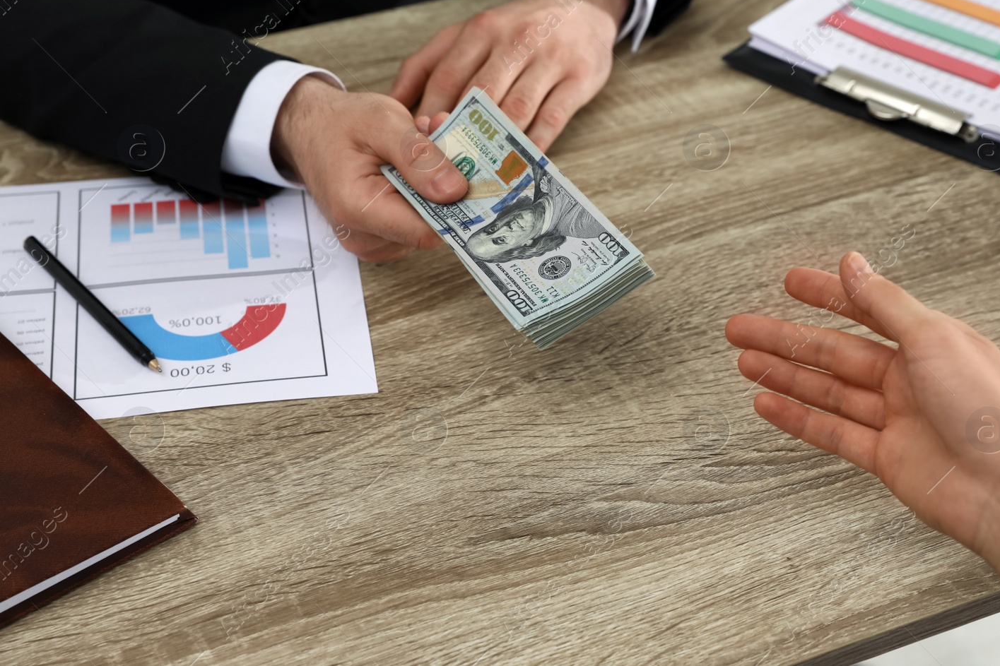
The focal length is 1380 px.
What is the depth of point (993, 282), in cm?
83.6
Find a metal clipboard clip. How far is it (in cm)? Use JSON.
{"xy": [898, 104], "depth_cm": 93.3}
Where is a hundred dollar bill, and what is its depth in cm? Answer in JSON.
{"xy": [526, 228], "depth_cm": 81.7}
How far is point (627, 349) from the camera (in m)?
0.798
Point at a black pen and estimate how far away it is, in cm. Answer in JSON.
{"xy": [92, 304], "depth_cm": 78.6}
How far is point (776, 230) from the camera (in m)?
0.864
